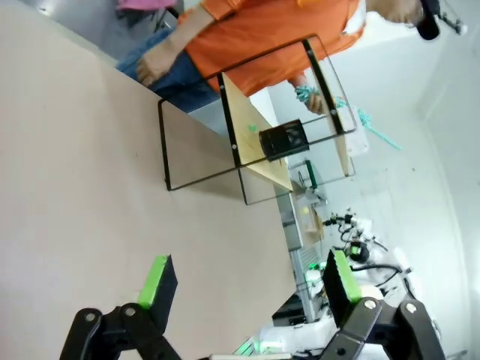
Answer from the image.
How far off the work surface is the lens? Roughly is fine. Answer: Approximately 31 cm.
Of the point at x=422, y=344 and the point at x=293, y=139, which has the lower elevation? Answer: The point at x=293, y=139.
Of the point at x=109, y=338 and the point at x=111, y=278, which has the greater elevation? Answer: The point at x=109, y=338.
